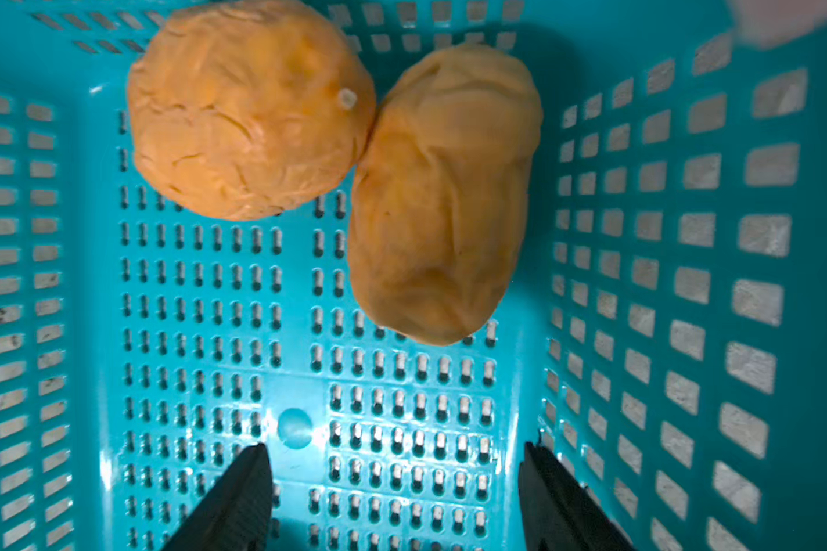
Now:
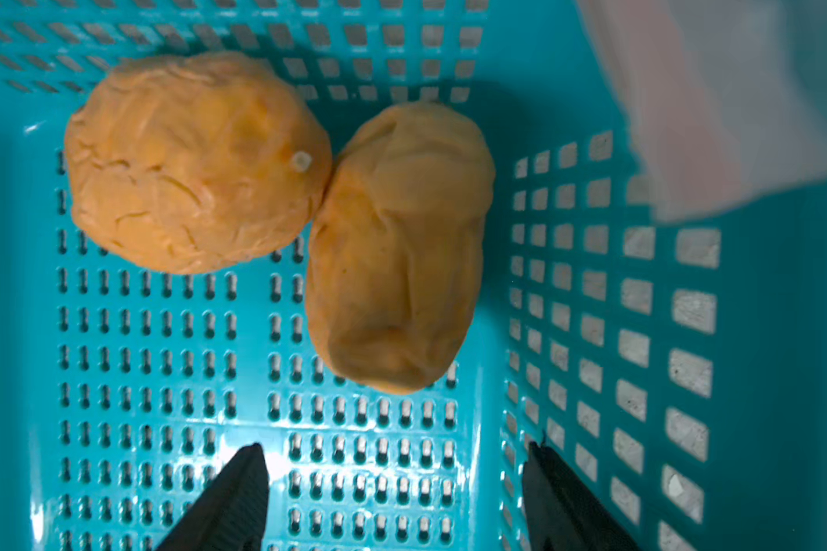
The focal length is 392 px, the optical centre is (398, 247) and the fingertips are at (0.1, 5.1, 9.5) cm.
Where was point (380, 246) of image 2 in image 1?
[424, 183]
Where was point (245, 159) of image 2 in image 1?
[294, 94]
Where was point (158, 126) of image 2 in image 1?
[212, 65]
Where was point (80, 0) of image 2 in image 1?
out of view
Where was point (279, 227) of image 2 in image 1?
[325, 168]
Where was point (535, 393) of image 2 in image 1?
[579, 348]
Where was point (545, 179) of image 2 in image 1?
[596, 123]
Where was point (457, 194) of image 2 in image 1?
[503, 132]
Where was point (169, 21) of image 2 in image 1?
out of view
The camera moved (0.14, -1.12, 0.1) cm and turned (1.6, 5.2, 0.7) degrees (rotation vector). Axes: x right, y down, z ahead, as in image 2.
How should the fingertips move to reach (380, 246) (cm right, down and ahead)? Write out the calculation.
Same point in image 1: (424, 183)
Lens distortion: small, but non-square pixels can throw off triangulation
Depth ≈ 10.6 cm
Right of the camera = (x - centre x) · depth / focal length = (380 - 398) · 10.6 / 392 = -0.5 cm
Down from the camera = (y - centre y) · depth / focal length = (246 - 247) · 10.6 / 392 = 0.0 cm
From the fingertips = (right, down, depth) - fingertips = (-0.5, 0.0, 10.6) - (0.1, 5.1, 9.5) = (-0.6, -5.1, 1.1) cm
Would closing now pinch that exact spot? no
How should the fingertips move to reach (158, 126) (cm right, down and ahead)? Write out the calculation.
Same point in image 1: (212, 65)
Lens distortion: small, but non-square pixels can throw off triangulation
Depth ≈ 9.7 cm
Right of the camera ≈ -6.0 cm
Down from the camera ≈ -2.8 cm
From the fingertips = (right, down, depth) - fingertips = (-6.0, -2.8, 9.7) - (0.1, 5.1, 9.5) = (-6.1, -7.9, 0.2) cm
Would closing now pinch that exact spot? no
